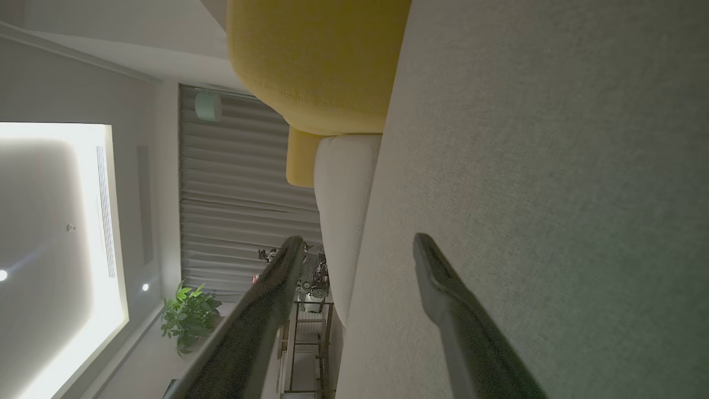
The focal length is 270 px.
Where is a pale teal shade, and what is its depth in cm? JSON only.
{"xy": [207, 101], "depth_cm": 288.8}
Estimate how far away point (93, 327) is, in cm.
276.1
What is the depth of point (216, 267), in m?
4.04
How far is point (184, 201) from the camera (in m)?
3.70
